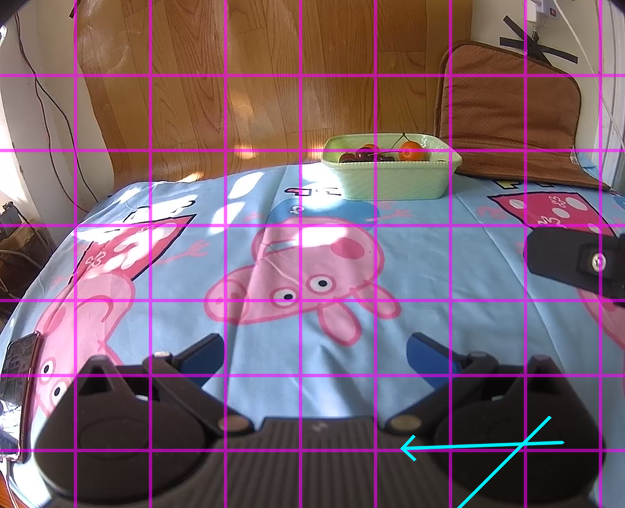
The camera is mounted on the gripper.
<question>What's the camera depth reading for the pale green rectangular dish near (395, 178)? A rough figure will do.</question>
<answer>12 inches from the camera.</answer>
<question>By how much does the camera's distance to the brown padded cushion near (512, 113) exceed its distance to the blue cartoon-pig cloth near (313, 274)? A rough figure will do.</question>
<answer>Around 7 inches, I think.</answer>
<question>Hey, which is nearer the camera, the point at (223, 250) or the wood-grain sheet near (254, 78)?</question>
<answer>The point at (223, 250).</answer>
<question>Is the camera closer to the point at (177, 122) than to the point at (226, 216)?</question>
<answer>No</answer>
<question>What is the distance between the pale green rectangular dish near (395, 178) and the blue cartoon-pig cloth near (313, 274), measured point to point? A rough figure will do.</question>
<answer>approx 6 inches</answer>
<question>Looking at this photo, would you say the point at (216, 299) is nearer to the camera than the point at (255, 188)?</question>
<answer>Yes</answer>
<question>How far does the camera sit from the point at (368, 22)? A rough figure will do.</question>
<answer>Around 14 inches.</answer>
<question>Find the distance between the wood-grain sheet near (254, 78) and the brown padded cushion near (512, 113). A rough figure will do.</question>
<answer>Around 19 inches.</answer>
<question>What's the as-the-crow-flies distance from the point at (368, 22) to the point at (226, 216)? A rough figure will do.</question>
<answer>Roughly 15 inches.</answer>
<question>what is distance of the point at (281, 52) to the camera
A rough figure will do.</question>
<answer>Maybe 15 inches.</answer>
